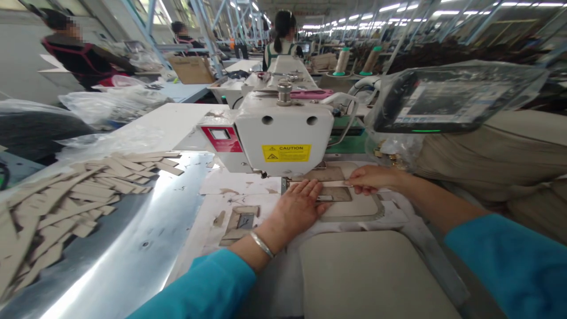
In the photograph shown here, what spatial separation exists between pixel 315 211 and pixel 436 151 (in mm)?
396

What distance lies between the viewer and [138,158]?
1.441 ft

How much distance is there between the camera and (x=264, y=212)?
302mm

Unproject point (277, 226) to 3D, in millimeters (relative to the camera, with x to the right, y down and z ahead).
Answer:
(-14, 141, 228)

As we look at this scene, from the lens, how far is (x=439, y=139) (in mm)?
379

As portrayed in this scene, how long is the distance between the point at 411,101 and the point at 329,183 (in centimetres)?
26.6

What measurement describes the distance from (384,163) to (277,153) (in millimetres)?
389

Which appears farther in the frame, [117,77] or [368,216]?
[117,77]

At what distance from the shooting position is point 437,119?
0.277 meters

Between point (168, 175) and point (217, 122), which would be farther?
point (168, 175)

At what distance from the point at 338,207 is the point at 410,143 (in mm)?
312

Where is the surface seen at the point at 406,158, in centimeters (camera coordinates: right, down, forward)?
(31.0, -0.7, 36.4)

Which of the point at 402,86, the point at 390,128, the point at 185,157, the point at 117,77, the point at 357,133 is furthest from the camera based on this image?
the point at 117,77

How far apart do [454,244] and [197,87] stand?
1.943 m

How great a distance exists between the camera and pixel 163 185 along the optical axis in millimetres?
363

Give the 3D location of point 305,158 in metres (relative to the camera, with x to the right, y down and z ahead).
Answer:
(0.027, -0.005, 0.199)

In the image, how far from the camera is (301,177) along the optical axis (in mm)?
366

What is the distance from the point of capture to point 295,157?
199 mm

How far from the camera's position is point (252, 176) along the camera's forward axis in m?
0.382

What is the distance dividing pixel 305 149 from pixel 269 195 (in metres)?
0.211

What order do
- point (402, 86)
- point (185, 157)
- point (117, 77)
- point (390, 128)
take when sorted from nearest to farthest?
1. point (402, 86)
2. point (390, 128)
3. point (185, 157)
4. point (117, 77)

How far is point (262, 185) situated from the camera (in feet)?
1.177

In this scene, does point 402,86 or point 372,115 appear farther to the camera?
point 372,115
